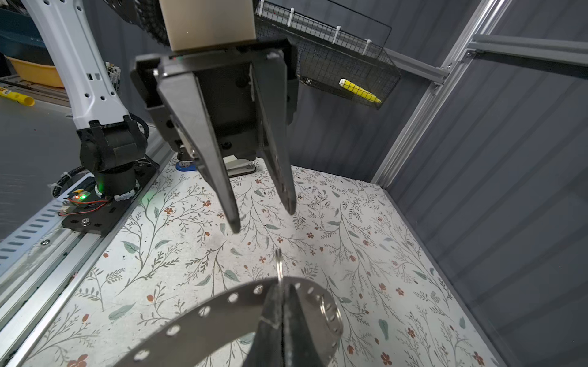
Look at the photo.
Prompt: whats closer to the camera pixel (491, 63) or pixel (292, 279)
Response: Measured from the camera, the closer of pixel (491, 63) and pixel (292, 279) is pixel (292, 279).

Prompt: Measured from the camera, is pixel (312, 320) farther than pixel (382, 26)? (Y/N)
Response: N

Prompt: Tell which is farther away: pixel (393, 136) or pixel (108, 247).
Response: In terms of distance to the camera, between pixel (393, 136) and pixel (108, 247) the larger belongs to pixel (393, 136).

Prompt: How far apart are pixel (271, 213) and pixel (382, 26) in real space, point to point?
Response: Measured point to point, pixel (271, 213) and pixel (382, 26) are 54.7 cm apart.

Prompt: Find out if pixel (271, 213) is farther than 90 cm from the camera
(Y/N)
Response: N

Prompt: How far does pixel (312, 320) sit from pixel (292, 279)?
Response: In the real scene, pixel (292, 279) and pixel (312, 320) are separated by 3.3 cm, point to point.

